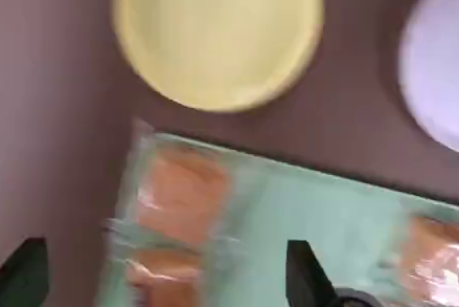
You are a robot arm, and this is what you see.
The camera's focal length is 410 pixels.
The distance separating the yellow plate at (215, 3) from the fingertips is 27.9 centimetres.
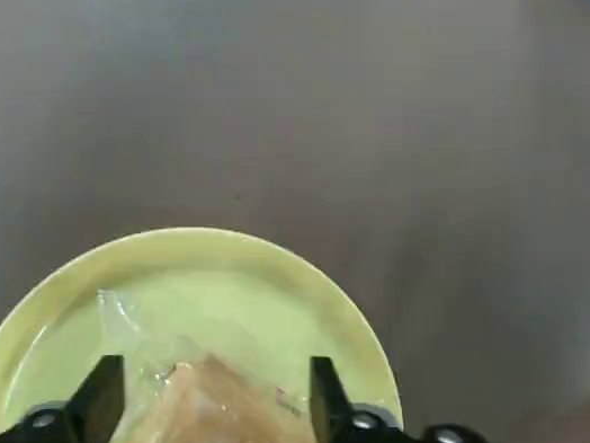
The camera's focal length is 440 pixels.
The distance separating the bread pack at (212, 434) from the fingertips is 4.7 centimetres.
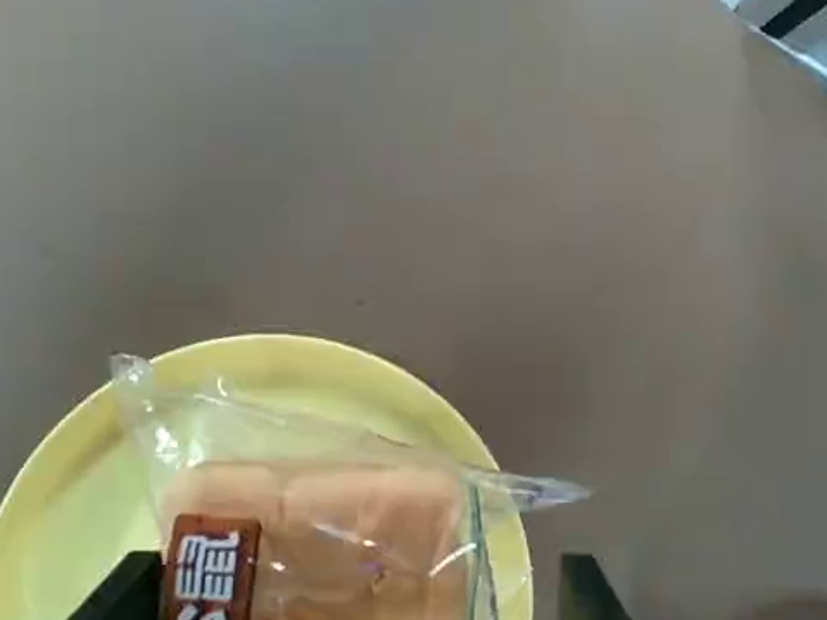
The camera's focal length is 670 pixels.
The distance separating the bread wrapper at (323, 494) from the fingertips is 2.3 centimetres.
